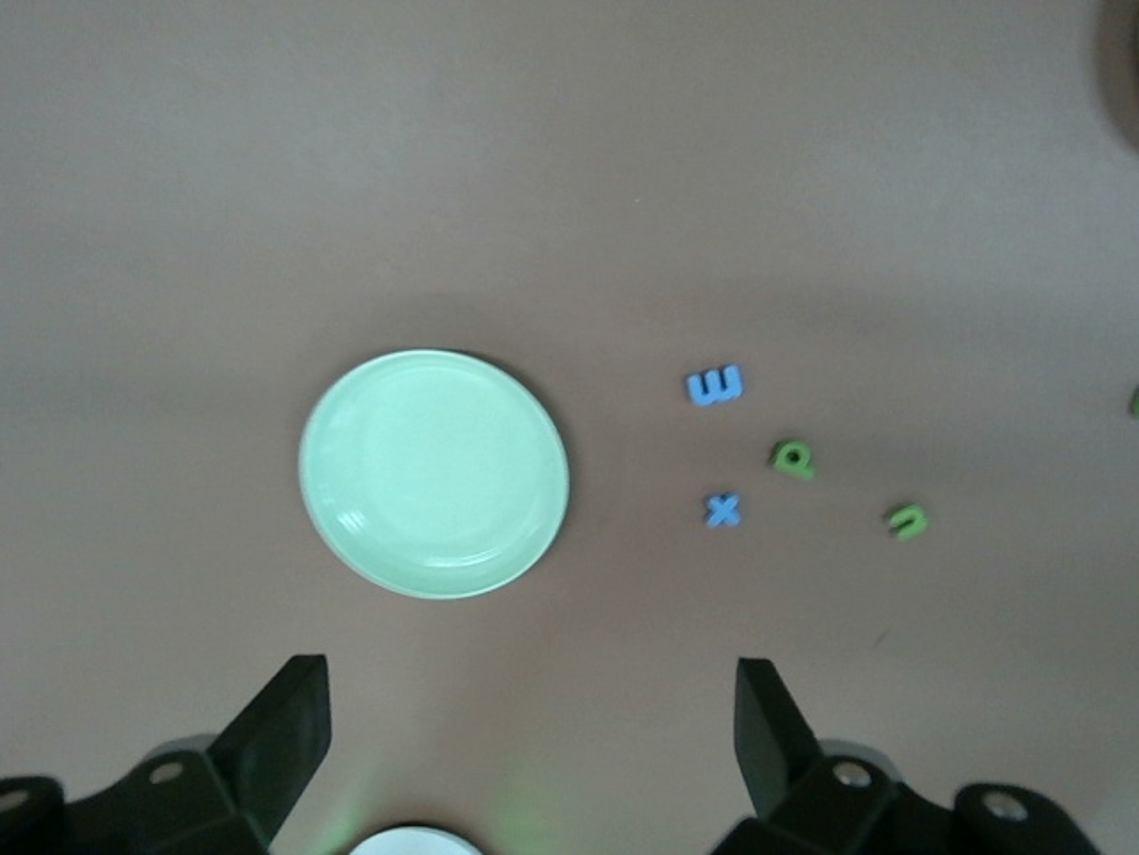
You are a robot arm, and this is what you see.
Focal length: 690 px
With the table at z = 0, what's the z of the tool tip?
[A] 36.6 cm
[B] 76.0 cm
[A] 36.6 cm

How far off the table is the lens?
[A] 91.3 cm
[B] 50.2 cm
[B] 50.2 cm

